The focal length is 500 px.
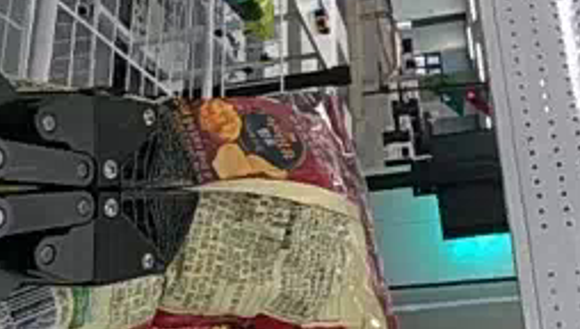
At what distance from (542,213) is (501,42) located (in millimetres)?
206

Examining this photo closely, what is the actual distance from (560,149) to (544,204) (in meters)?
0.063

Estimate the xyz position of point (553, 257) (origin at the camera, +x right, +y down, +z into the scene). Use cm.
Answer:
(26.1, 9.2, 45.6)

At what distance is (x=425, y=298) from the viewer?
207.7 cm

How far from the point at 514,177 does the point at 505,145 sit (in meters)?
0.037

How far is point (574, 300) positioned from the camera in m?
0.438

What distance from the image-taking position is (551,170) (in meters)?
0.484

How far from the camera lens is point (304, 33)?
1.763 m

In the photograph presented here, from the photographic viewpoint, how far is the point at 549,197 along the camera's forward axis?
476 millimetres

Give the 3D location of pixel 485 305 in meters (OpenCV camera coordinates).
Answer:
(0.815, 0.588, 1.958)

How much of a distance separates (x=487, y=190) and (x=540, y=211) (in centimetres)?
98.3

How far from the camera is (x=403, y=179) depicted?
4.741ft

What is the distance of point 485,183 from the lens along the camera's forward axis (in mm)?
1397

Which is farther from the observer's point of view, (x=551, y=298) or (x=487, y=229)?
(x=487, y=229)

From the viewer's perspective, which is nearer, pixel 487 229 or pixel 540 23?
pixel 540 23

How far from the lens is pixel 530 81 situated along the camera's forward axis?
52.3 cm

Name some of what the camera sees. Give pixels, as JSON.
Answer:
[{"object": "red-and-cream snack bag", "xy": [272, 257]}]
